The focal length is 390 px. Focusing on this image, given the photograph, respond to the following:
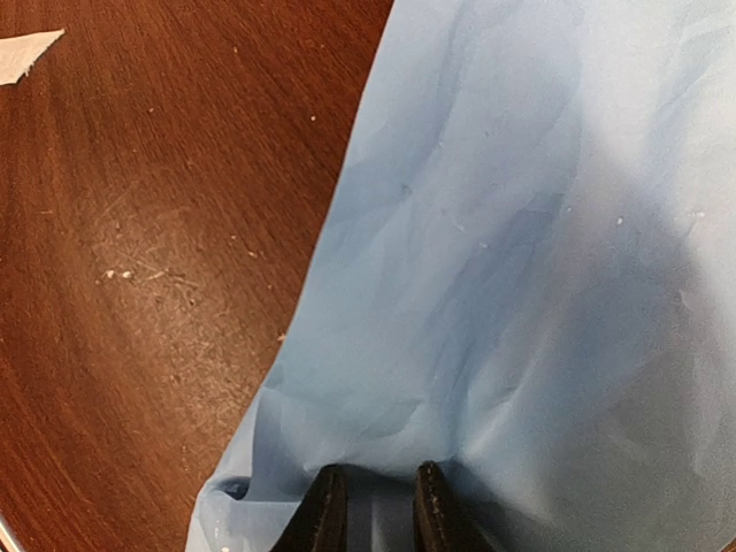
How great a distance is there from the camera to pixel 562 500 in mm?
86

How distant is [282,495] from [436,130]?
0.107 m

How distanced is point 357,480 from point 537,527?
0.053 m

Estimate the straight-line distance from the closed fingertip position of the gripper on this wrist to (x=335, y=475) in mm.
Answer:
14

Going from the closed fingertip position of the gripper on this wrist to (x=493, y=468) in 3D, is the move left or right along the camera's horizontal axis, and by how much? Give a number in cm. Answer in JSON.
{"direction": "right", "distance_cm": 2.9}

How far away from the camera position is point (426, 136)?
100 mm

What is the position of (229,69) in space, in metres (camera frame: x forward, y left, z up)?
(0.101, 0.044, 0.062)

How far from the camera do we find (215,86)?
0.331 feet

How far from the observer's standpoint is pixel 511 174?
0.323 ft

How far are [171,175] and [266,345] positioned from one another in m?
0.055

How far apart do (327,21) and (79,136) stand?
0.090 meters

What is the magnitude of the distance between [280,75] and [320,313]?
0.069 meters

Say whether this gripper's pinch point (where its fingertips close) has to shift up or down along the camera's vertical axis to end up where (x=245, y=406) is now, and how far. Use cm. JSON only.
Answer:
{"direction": "up", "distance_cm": 2.0}

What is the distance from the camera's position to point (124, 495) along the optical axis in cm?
9.1

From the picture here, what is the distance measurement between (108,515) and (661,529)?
0.591 ft

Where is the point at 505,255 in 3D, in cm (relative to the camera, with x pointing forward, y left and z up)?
(9.7, -3.4, 0.5)

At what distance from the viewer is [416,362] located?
0.307 ft

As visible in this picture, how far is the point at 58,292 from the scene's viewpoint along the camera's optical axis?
9.5cm

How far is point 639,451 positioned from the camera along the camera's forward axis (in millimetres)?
87

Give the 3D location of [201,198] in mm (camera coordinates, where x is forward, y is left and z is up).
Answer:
(98, 47, 21)

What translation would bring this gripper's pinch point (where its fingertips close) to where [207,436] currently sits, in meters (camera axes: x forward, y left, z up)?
(0.001, 0.047, 0.010)

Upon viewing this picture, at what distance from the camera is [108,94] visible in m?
0.100
